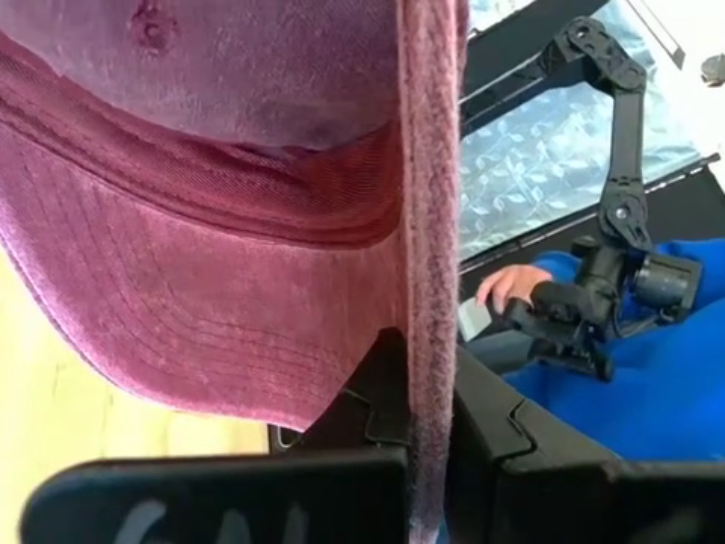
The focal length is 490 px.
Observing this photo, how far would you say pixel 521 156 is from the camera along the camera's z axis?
2.364m

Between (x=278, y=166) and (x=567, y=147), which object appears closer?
(x=278, y=166)

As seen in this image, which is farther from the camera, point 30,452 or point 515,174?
point 515,174

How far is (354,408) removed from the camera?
0.071 m

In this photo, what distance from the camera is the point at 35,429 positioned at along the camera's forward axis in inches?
9.75

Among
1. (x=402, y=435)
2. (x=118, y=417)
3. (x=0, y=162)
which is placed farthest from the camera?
(x=118, y=417)

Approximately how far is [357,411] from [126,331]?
10.4 cm

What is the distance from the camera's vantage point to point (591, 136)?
2.259 metres

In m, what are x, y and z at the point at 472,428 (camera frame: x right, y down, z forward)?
(0.015, 0.022, 0.067)

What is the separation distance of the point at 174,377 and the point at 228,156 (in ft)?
0.226

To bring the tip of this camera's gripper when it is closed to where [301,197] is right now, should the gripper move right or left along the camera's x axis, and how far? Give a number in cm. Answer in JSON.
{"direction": "left", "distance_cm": 3.3}

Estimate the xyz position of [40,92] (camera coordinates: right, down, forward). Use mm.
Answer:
(-83, -46, 129)

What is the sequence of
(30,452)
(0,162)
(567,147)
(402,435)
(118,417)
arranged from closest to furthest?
(402,435) < (0,162) < (30,452) < (118,417) < (567,147)

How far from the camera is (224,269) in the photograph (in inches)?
5.82

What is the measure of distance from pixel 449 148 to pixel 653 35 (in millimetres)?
2628

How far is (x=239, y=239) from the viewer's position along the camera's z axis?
0.476ft

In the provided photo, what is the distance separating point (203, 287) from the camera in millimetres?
150

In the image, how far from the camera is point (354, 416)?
2.69 inches

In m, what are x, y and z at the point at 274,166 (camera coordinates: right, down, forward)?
(-0.025, -0.030, 0.141)

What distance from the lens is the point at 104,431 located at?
27.7 cm

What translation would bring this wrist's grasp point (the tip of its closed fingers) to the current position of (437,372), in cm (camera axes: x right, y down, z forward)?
(-0.4, -0.5, -3.6)

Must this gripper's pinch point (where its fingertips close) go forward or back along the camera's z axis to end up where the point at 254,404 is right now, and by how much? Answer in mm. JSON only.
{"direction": "forward", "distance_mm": 45}

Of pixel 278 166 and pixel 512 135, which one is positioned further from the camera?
pixel 512 135

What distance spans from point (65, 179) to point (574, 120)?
8.241 feet

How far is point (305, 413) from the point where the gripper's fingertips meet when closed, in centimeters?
5.7

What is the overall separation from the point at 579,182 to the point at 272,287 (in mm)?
2409

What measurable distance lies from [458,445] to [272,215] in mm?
90
